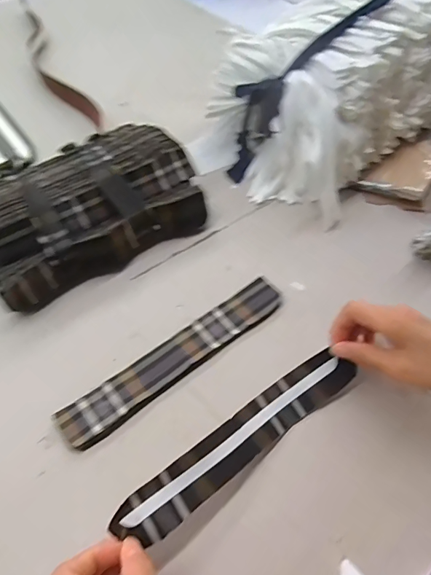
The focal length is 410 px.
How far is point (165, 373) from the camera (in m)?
0.417
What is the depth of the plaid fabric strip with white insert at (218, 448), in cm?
35.5
